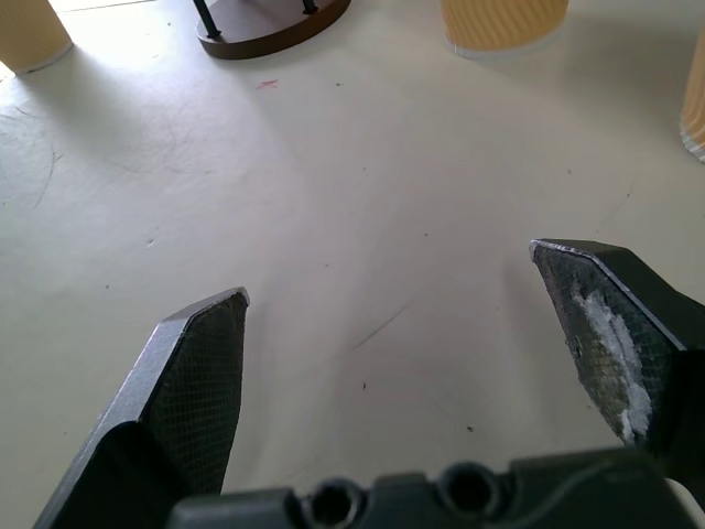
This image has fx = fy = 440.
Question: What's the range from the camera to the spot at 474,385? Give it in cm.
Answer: Approximately 10.5cm

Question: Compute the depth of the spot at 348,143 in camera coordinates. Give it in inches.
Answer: Approximately 6.9in

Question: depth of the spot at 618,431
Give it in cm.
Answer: Approximately 7.1cm

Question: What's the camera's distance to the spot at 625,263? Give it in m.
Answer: Approximately 0.073m

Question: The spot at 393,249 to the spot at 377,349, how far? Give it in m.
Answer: Approximately 0.034m

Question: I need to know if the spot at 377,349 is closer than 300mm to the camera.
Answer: Yes

